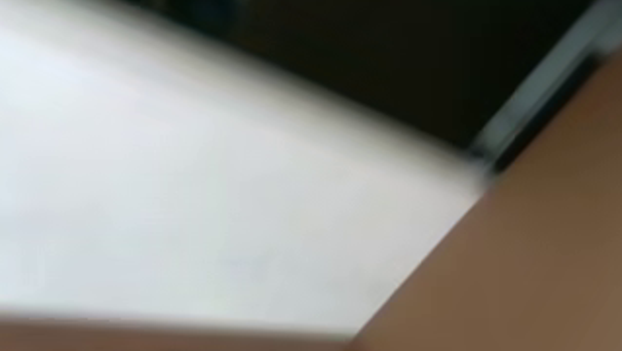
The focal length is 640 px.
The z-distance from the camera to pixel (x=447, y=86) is 97.9 cm.
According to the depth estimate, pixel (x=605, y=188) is 96.5 cm from the camera.
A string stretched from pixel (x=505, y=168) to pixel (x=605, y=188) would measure 16.1 cm.
